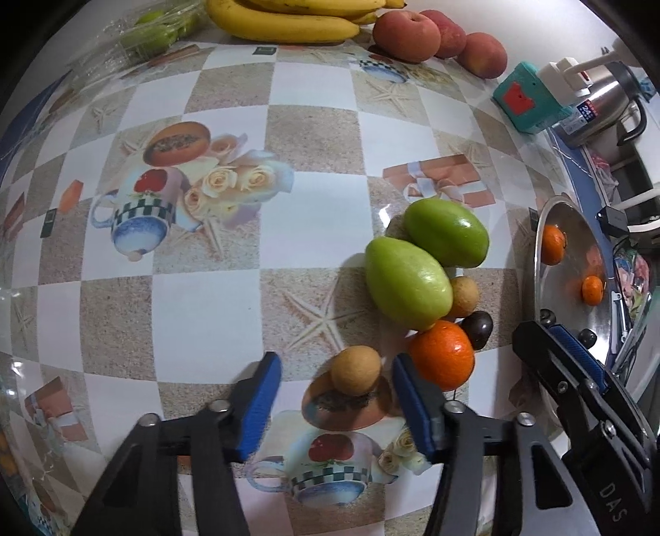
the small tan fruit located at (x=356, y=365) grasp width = 0.025 m.
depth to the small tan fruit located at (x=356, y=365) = 0.116 m.
